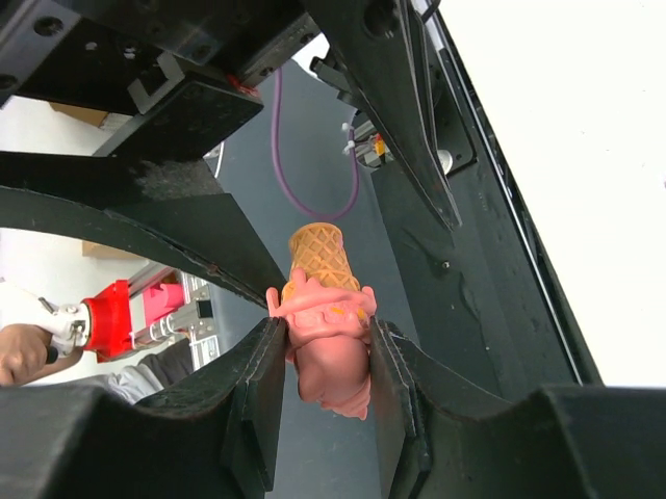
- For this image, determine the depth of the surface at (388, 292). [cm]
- around 47 cm
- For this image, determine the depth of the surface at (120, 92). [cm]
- around 13 cm
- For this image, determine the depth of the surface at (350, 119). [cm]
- around 53 cm
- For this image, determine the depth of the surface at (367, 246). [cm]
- around 49 cm
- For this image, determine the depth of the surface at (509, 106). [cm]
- around 39 cm
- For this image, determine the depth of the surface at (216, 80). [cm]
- around 14 cm
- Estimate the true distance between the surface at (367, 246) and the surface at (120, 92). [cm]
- around 38 cm
